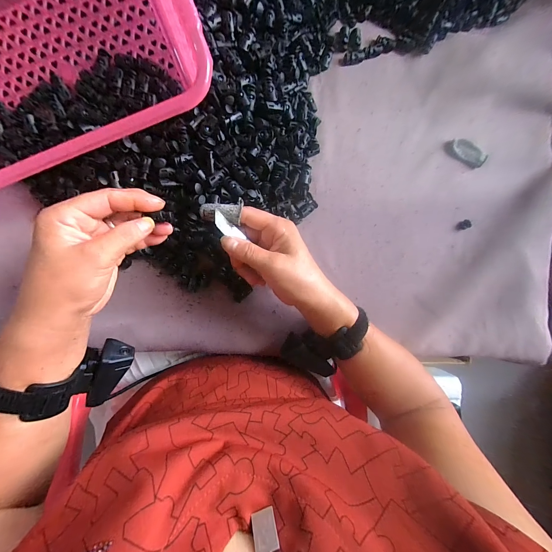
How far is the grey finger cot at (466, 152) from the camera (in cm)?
38.9
